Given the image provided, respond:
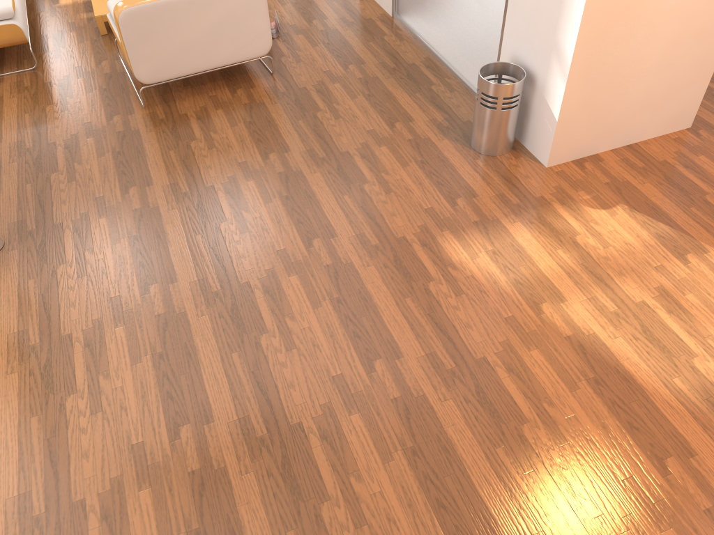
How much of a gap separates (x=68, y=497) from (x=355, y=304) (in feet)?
4.40

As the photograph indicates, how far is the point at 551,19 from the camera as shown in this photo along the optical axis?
3040 millimetres

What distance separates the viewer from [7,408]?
2.45m

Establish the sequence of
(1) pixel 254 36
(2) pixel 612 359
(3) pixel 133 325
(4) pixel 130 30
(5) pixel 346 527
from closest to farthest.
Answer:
(5) pixel 346 527 → (2) pixel 612 359 → (3) pixel 133 325 → (4) pixel 130 30 → (1) pixel 254 36

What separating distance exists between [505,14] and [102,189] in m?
2.43

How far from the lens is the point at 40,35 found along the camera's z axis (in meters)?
4.80

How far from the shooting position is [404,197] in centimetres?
330

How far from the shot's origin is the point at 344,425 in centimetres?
235

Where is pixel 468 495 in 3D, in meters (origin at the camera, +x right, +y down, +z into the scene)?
(0.39, 0.79, 2.15)

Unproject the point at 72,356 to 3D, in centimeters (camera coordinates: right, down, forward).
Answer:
(-121, 38, 262)

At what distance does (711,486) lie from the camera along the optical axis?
2.15m

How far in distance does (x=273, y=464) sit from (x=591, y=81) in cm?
240

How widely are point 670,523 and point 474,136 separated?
2206mm

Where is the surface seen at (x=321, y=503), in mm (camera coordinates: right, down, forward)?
(-125, 819, 2145)

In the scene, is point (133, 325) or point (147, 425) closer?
point (147, 425)

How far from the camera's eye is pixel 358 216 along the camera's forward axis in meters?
3.20

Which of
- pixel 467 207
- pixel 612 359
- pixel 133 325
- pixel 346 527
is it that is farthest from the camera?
pixel 467 207

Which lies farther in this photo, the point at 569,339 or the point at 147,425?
the point at 569,339

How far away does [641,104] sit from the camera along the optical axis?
11.1 ft

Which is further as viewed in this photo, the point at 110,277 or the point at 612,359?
the point at 110,277

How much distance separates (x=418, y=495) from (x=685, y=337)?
53.0 inches

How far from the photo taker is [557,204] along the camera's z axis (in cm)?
322

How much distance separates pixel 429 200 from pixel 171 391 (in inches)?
63.8
